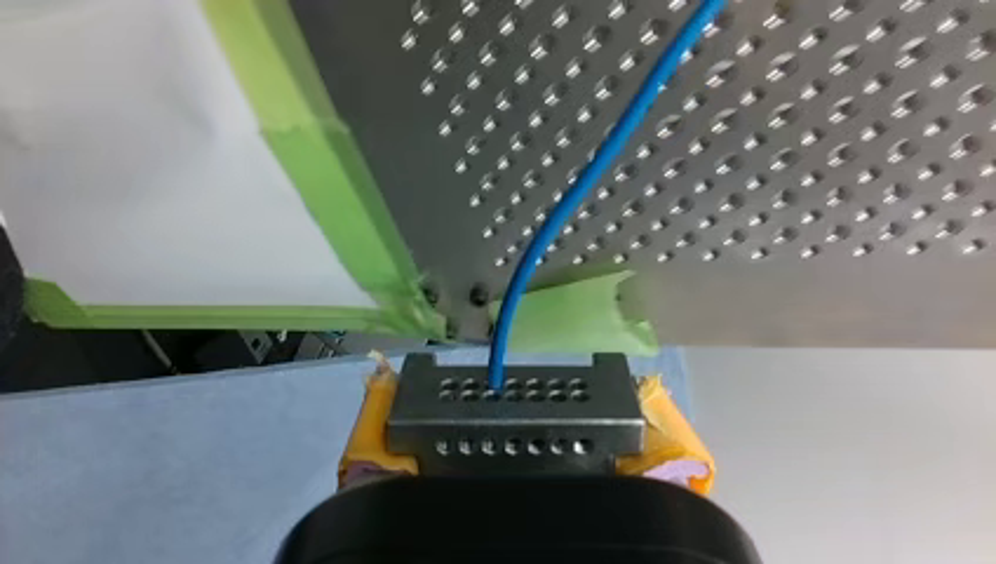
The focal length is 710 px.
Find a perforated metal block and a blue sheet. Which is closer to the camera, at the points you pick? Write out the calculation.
Perforated metal block: pixel (517, 407), depth: about 11.4 cm
Blue sheet: pixel (177, 468), depth: about 50.9 cm
Depths: 11.4 < 50.9
Closer to the camera: perforated metal block
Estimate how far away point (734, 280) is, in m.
0.328
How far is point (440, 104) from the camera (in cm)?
29.0
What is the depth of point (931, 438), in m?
0.693
